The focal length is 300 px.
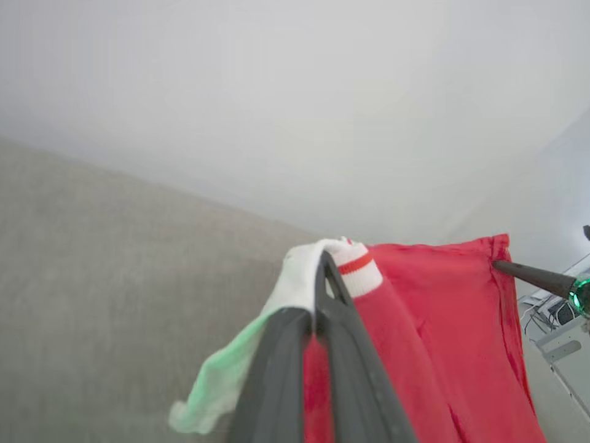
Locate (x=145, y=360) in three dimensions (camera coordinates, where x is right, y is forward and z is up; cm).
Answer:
(-9.0, 18.8, -8.3)

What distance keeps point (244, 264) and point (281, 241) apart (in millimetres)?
70

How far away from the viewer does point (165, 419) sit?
170mm

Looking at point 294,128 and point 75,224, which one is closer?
point 75,224

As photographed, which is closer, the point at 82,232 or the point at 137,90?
the point at 82,232

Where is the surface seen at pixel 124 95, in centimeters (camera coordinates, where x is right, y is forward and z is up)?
(-20.5, 36.5, 15.3)

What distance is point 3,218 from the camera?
0.212 metres

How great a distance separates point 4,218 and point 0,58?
9.01 inches

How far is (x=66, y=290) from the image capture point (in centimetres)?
19.7

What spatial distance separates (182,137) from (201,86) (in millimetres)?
76

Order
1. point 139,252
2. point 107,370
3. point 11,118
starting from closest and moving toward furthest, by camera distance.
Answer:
1. point 107,370
2. point 139,252
3. point 11,118

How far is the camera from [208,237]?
0.976 feet

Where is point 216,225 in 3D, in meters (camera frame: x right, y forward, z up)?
(-0.080, 0.317, -0.003)

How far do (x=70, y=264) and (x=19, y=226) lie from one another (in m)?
0.047

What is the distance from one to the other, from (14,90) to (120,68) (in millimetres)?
120

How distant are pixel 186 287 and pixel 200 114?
0.829ft

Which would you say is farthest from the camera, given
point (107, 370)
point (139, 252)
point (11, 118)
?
point (11, 118)

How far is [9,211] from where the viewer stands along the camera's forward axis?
21.8 centimetres

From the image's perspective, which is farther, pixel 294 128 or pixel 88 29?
pixel 294 128

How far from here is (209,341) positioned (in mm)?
216

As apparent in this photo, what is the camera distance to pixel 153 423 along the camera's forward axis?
16.7 centimetres

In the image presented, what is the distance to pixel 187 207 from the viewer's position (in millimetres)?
317

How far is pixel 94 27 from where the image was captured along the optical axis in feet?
1.031
